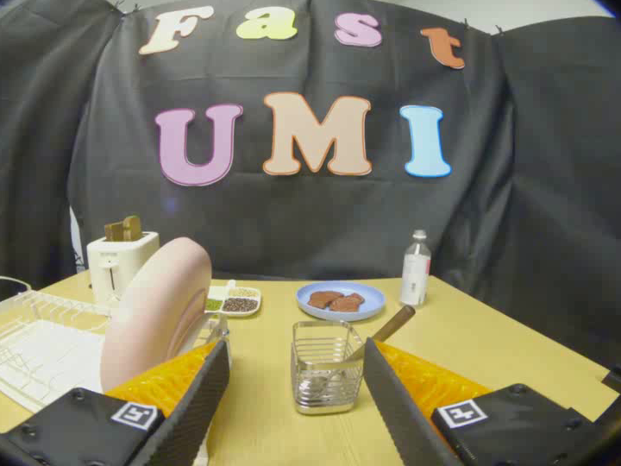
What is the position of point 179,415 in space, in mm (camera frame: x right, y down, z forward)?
(-43, 70, 67)

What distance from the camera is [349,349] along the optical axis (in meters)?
0.312

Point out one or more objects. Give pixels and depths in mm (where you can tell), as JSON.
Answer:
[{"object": "white dish rack", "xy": [22, 337]}, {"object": "bottle", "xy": [416, 268], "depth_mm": 602}, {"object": "wire basket", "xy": [326, 368]}, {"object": "spoon", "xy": [385, 329]}, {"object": "pink plate", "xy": [159, 311]}]

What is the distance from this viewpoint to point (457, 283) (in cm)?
95.6

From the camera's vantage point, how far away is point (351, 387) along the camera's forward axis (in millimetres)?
247

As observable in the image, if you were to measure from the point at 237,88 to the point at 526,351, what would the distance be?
1.104m

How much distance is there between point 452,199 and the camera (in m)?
0.905

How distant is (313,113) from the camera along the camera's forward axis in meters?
0.855

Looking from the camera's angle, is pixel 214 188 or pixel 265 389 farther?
pixel 214 188

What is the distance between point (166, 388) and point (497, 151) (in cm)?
123.1

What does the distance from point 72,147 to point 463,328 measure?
134.1 cm

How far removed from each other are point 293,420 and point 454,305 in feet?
1.661

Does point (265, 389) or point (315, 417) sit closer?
point (315, 417)

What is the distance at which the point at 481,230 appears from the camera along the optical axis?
935 millimetres

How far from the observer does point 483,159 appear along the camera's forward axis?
0.905 m

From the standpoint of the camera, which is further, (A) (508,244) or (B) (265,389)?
(A) (508,244)

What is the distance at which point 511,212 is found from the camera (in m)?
0.937

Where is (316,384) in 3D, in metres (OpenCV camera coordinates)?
(0.006, 0.171, 0.241)
